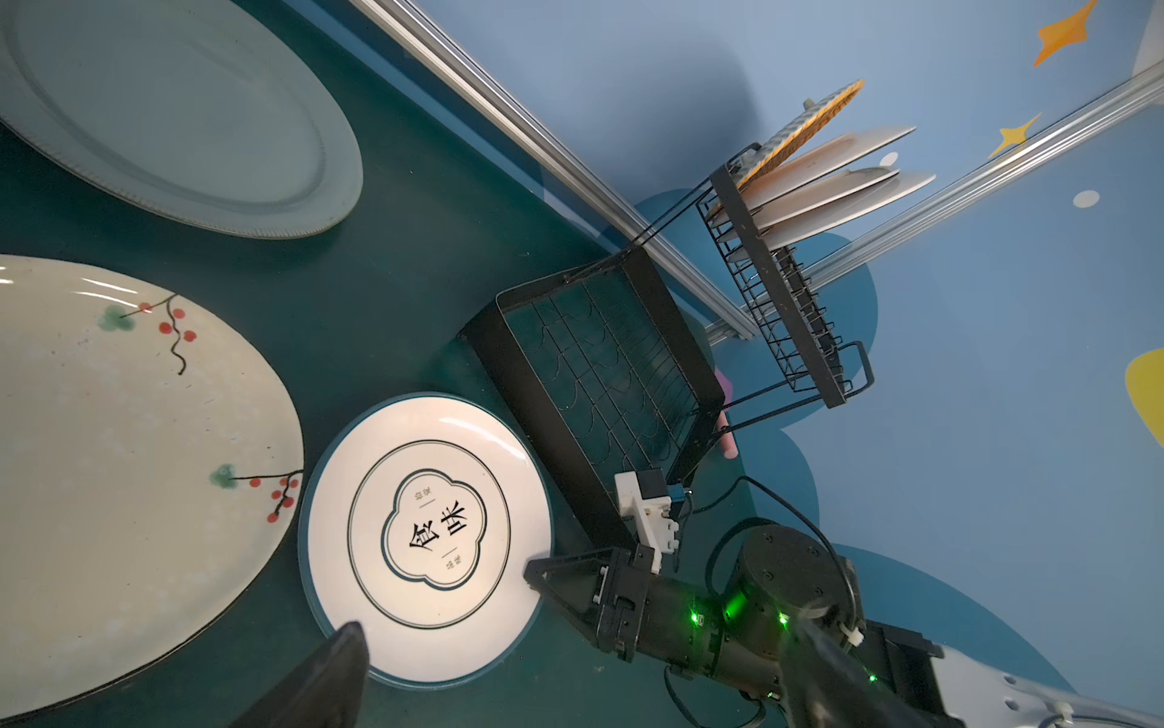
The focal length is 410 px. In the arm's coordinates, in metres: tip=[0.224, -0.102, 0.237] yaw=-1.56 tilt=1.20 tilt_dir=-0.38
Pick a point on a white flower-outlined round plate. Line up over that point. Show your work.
White flower-outlined round plate: at (426, 506)
Where the gripper would land: (293, 669)
Gap right in the image ~ 0.057 m
Gap up in the image ~ 0.099 m
Image right, in the arm's axes = (cos(yaw), sin(yaw)) = (cos(-1.56), sin(-1.56)) = (0.011, -1.000)
Image up, in the arm's axes = (-sin(yaw), cos(yaw)) = (1.000, 0.011)
Move = gap right * image right + gap up * image up = 0.057 * (0.011, -1.000) + 0.099 * (1.000, 0.011) = (0.100, -0.056) m
Target = tip + move = (0.224, -0.102) + (0.100, -0.056) = (0.324, -0.158) m
Distance to move = sqrt(0.100**2 + (-0.056)**2) = 0.115 m
Lined up before moving (within 0.02 m)? 0.115 >= 0.02, so no
